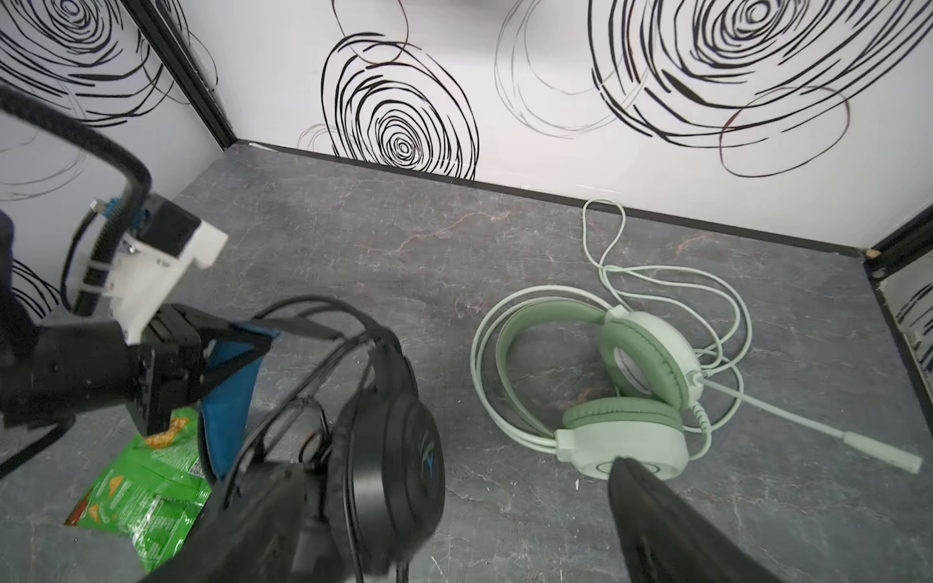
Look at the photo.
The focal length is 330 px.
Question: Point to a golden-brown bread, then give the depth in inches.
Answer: no golden-brown bread visible

Question: The mint green headset at x=630, y=438, relative to the gripper: left side or right side?
Answer: right

